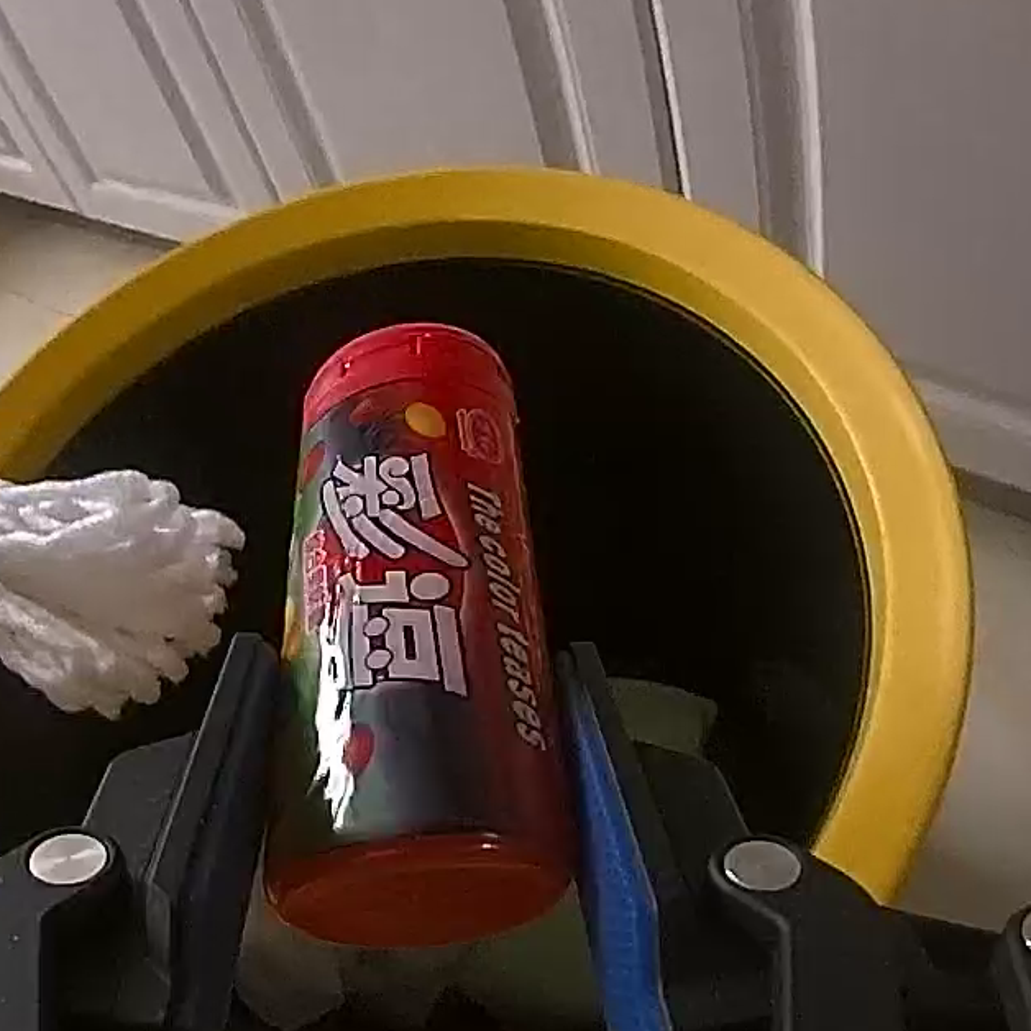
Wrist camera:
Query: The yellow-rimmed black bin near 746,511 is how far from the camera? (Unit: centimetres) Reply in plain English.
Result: The yellow-rimmed black bin near 746,511 sits 27.7 cm from the camera.
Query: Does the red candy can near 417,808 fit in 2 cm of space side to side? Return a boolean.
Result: False
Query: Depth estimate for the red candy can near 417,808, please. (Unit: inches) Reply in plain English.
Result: The estimated depth of the red candy can near 417,808 from the camera is 3.8 in.
